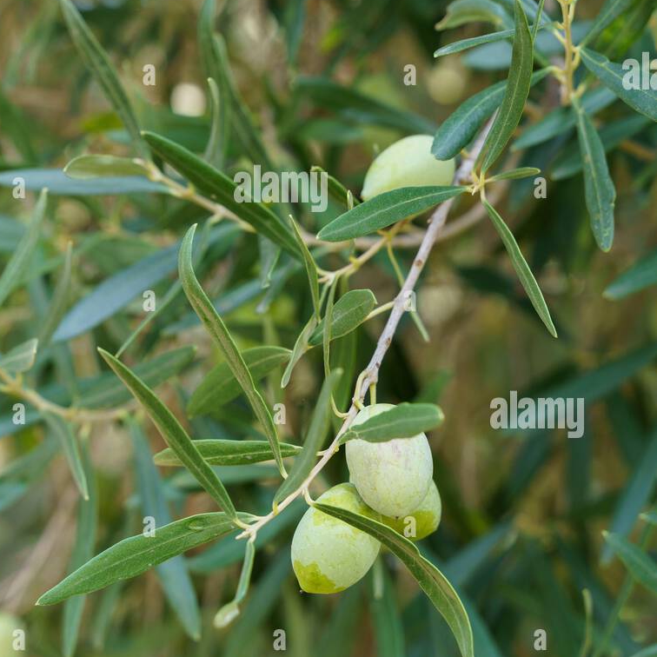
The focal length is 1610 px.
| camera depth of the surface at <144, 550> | 33.1cm |
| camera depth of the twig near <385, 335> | 32.5cm |
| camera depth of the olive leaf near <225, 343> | 33.6cm |
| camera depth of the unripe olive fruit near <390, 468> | 31.4cm |
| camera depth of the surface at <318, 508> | 32.0cm |
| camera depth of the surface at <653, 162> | 47.8cm |
